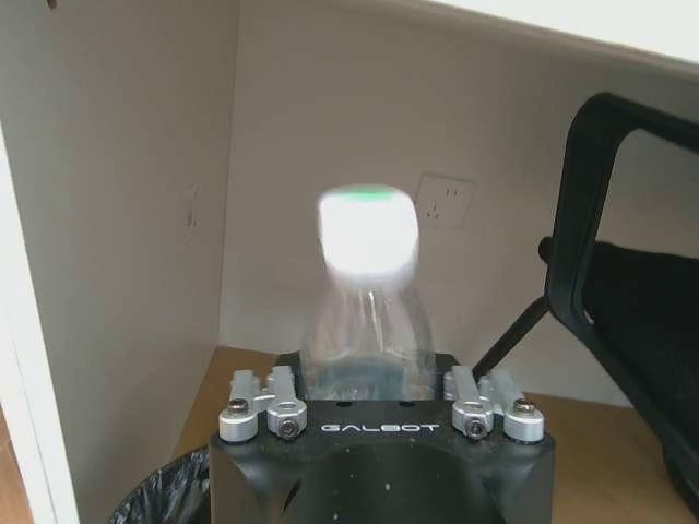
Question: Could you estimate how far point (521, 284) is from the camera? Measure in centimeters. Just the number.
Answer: 78.1

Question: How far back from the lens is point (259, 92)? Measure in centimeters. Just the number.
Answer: 61.2

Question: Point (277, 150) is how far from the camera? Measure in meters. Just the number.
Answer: 0.649

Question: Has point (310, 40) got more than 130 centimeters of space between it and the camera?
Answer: no

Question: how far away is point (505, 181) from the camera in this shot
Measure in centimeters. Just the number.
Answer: 69.4

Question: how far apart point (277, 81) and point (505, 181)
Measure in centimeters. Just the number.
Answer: 38.7

